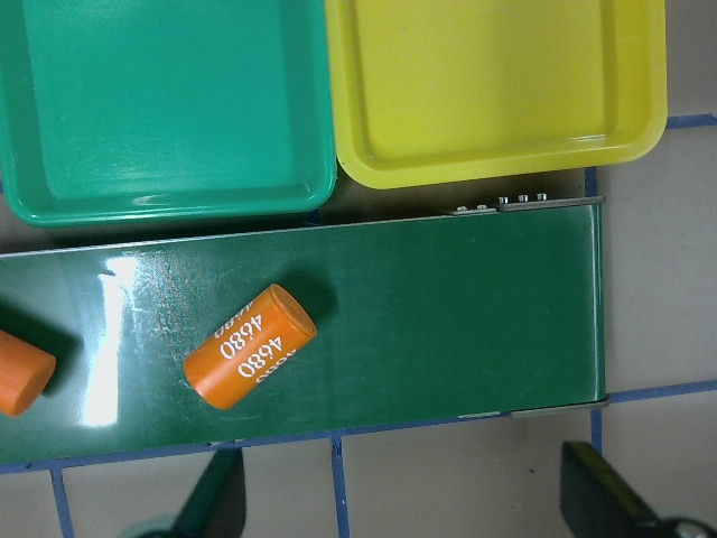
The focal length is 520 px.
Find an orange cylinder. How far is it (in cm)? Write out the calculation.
Pixel: (272, 327)
Opposite edges: (197, 392), (298, 304)
Apparent size = √((298 − 197)² + (392 − 304)²) = 134 px
Actual size ≈ 8.9 cm
Depth = focal length × actual size / apparent size = 520 × 8.9 / 134 = 34.5 cm
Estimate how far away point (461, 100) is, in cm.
42.2
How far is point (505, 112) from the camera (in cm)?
42.5
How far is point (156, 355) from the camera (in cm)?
37.1
